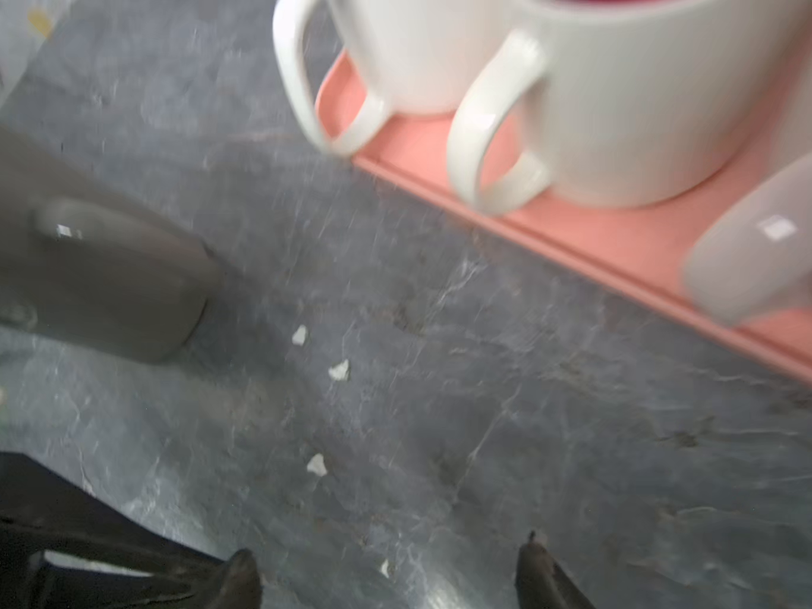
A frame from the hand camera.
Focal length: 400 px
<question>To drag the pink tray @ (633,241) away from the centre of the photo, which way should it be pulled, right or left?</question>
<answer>right</answer>
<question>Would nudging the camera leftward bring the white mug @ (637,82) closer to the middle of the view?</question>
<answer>no</answer>
